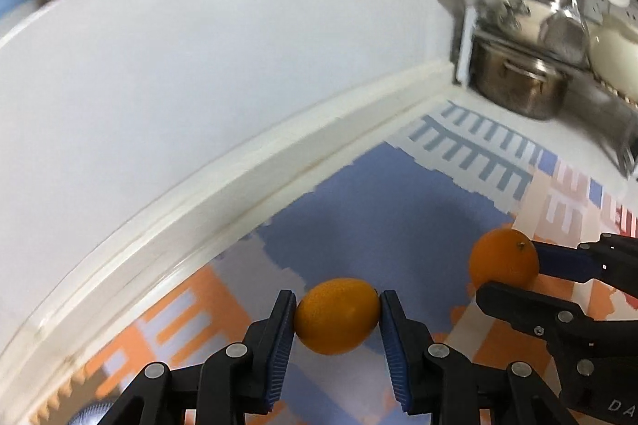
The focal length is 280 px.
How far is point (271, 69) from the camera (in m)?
0.22
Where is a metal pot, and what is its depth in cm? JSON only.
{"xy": [517, 81], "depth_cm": 35.6}
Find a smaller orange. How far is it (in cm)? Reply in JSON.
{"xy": [504, 255], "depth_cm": 12.5}
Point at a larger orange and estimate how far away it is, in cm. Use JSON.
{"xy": [338, 313], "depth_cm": 10.3}
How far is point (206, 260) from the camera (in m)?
0.23
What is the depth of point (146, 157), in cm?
17.6
